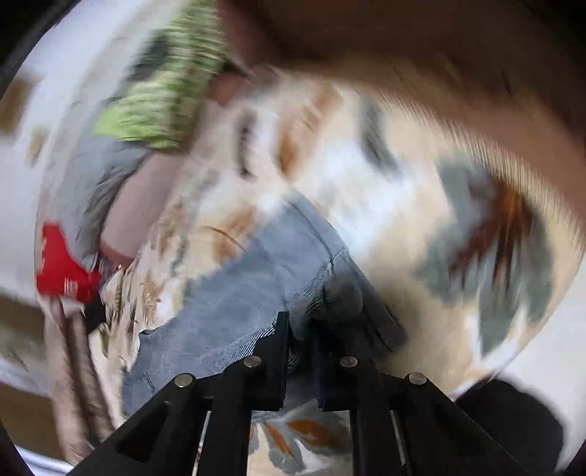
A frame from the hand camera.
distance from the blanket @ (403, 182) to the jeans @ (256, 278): 16.7 cm
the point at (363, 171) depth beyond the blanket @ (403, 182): 2.8 cm
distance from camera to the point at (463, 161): 13.6 cm
